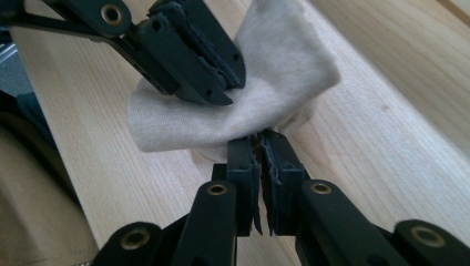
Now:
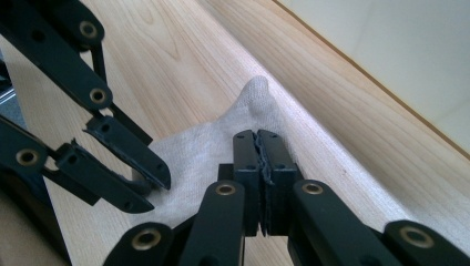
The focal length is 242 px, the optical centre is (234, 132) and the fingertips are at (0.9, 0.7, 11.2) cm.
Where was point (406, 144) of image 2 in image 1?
[468, 74]
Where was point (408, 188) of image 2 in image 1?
[464, 127]
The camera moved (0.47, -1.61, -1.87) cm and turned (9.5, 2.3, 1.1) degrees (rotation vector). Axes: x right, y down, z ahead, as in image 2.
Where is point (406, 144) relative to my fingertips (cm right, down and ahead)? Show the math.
Match in image 1: (468, 74)
Lens distortion: small
Corrected for the turn = (468, 74) rotated by (-9.5, -2.3, -1.1) degrees = (444, 112)
Disparity in x = 444 - 406 = 38 px
Pixels from centre = 444 - 234 = 210 px
Depth = (focal length * move right - pixels from centre * move ahead) / disparity = (242 * 0.47 - 210 * (-1.87)) / 38 = (113.74 - (-392.7)) / 38 = 506.44 / 38 = 13.3 cm
Right of the camera = (x - centre x) * depth / focal length = (406 - 234) * 13.3 / 242 = 9.5 cm
Down from the camera = (y - centre y) * depth / focal length = (144 - 132) * 13.3 / 242 = 0.7 cm
Offset = (right, down, depth) - fingertips = (9.5, 0.7, 13.3) - (0.9, 0.7, 11.2) = (8.6, 0.0, 2.1) cm
Between the fingers? no
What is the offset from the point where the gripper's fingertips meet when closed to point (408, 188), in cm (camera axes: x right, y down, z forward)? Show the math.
Match in image 1: (464, 127)
Lens distortion: small
Corrected for the turn = (464, 127) rotated by (-9.5, -2.3, -1.1) degrees = (448, 163)
Disparity in x = 448 - 408 = 40 px
Pixels from centre = 448 - 234 = 214 px
Depth = (focal length * move right - pixels from centre * move ahead) / disparity = (242 * 0.47 - 214 * (-1.87)) / 40 = (113.74 - (-400.18)) / 40 = 513.92 / 40 = 12.8 cm
Right of the camera = (x - centre x) * depth / focal length = (408 - 234) * 12.8 / 242 = 9.2 cm
Down from the camera = (y - centre y) * depth / focal length = (188 - 132) * 12.8 / 242 = 3.0 cm
Offset = (right, down, depth) - fingertips = (9.2, 3.0, 12.8) - (0.9, 0.7, 11.2) = (8.3, 2.3, 1.6) cm
Between the fingers? no
